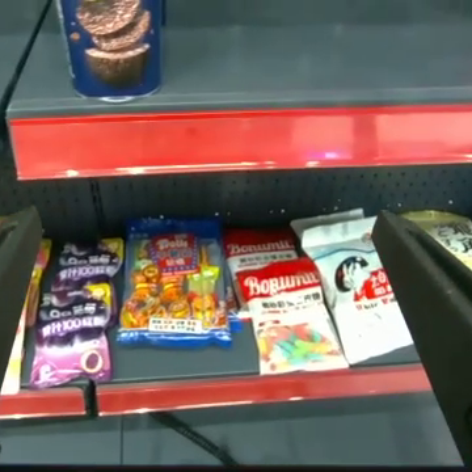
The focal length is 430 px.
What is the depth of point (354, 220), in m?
0.71
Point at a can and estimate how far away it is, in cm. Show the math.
Location: (109, 26)
Edges: (67, 51), (160, 51)
Size in the image = 160 − 67 = 93 px
Physical size ≈ 6.0 cm
Depth = focal length × physical size / size in the image = 430 × 6.0 / 93 = 27.7 cm
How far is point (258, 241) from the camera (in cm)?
74.7
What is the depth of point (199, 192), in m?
0.73
